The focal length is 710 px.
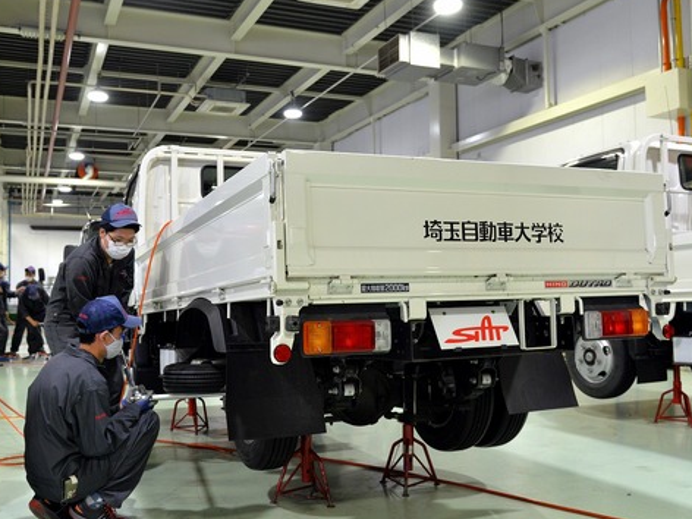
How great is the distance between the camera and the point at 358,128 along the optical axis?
17668mm

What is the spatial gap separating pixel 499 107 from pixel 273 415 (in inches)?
432

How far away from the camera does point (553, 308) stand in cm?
353

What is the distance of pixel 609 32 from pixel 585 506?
8.77 m

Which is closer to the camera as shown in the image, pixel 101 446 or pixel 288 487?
pixel 101 446

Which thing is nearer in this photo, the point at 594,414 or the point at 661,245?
the point at 661,245

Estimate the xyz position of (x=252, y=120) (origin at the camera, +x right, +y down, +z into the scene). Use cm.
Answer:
(-234, -348, 1769)

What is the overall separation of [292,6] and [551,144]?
4843mm

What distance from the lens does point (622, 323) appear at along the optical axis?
3622 mm

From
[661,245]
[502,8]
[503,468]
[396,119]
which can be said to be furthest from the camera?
[396,119]

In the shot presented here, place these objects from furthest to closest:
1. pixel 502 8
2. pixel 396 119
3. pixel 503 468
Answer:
pixel 396 119, pixel 502 8, pixel 503 468

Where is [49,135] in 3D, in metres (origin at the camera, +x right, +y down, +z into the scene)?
(-8.18, -3.42, 19.09)

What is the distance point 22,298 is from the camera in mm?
13436

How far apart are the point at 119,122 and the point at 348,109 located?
5688 mm

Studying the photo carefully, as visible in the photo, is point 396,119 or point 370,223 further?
point 396,119

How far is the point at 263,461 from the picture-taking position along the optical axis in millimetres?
4080

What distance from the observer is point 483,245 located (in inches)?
133

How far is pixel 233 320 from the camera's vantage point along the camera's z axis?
347 cm

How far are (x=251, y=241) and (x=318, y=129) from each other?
54.5 feet

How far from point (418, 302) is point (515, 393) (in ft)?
2.84

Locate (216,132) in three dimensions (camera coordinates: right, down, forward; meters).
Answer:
(-3.30, -3.22, 17.84)

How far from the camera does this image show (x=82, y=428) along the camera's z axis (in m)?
3.30

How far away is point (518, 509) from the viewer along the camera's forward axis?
3.80m
